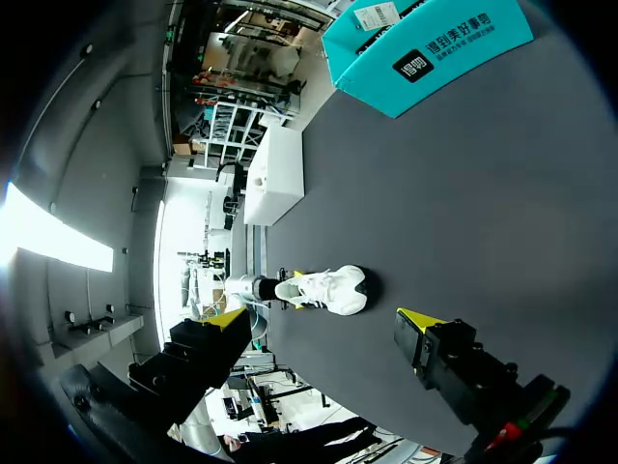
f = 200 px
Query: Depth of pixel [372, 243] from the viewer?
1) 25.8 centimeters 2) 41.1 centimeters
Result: 2
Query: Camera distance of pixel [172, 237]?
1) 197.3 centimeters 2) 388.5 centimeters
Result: 2
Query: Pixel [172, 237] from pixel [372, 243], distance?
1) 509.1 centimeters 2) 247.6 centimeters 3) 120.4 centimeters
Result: 1
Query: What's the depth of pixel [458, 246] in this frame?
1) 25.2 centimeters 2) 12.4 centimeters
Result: 1
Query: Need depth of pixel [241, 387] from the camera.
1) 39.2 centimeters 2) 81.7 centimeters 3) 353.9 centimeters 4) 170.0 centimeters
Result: 4
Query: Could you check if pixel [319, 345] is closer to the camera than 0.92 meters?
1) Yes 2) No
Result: 1
